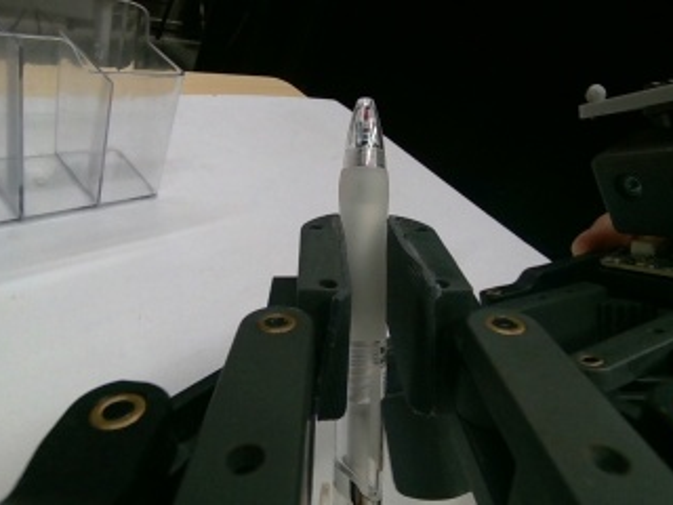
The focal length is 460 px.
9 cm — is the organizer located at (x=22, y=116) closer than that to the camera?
No.
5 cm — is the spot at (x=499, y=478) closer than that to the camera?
No.
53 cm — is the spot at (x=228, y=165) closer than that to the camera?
Yes.
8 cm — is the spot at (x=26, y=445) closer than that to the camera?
No.
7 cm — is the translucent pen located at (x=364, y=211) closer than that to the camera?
No.
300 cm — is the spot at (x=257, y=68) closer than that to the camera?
Yes.
